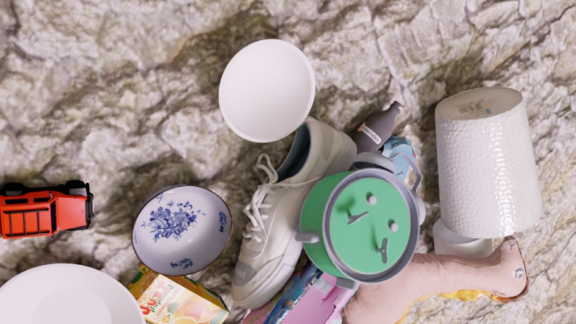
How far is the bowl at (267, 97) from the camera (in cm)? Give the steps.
Edges: (266, 39), (266, 142)
Real size ≈ 11.3 cm
Size in the image = 142 - 39 = 103 px
Focal length ≈ 580 px
Distance from the camera = focal length · real size / size in the image = 580 · 11.3 / 103 = 63.6 cm
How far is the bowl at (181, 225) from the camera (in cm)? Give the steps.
Edges: (132, 230), (231, 230)
Real size ≈ 11.3 cm
Size in the image = 231 - 132 = 99 px
Distance from the camera = focal length · real size / size in the image = 580 · 11.3 / 99 = 66.2 cm
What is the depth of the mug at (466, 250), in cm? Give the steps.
Edges: (441, 218), (441, 296)
Real size ≈ 11.4 cm
Size in the image = 296 - 218 = 78 px
Distance from the camera = focal length · real size / size in the image = 580 · 11.4 / 78 = 84.8 cm
